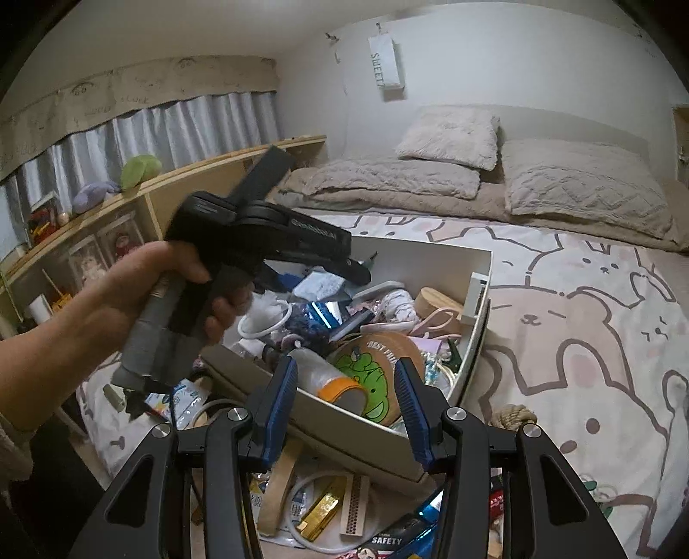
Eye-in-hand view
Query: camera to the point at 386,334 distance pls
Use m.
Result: Approx. 0.250 metres.
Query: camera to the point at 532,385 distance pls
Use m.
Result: Approx. 0.239 metres.
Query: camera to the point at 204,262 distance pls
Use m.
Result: Approx. 0.156 metres.
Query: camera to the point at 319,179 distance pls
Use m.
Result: Approx. 0.980 metres.
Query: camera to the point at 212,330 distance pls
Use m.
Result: Approx. 0.158 metres.
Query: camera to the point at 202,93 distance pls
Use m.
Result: Approx. 0.877 metres.
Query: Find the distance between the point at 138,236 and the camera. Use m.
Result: Approx. 0.697 metres.
